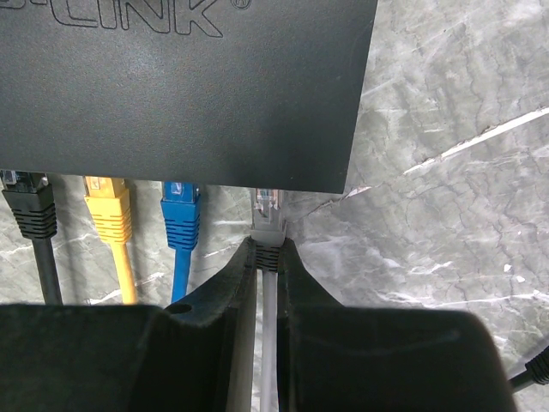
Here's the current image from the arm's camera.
how far is the spot at pixel <263, 97> from the spot at pixel <111, 134> in real life
I need it in cm. Reply in plain English. Answer: Straight-line distance, the spot at pixel <111, 134> to the spot at pixel <263, 97>: 5 centimeters.
Find the distance between the spot at pixel <244, 98> and the spot at pixel <304, 185>. I need it in cm. Answer in a sentence. Answer: The vector from the spot at pixel <244, 98> to the spot at pixel <304, 185> has a length of 3 centimeters.
Camera-wise, the spot at pixel <487, 392> or the spot at pixel <22, 273>, which is closer? Answer in a sentence. Answer: Between the spot at pixel <487, 392> and the spot at pixel <22, 273>, the one closer to the camera is the spot at pixel <487, 392>.
How far is the spot at pixel <111, 134> from where the picture was taken? I need it in cm. Answer in a sentence. Answer: The camera sees the spot at pixel <111, 134> at a depth of 10 centimeters.
Give me the depth of the spot at pixel <263, 97>. I need it in cm. Answer in a sentence. Answer: The range from the camera to the spot at pixel <263, 97> is 10 centimeters.
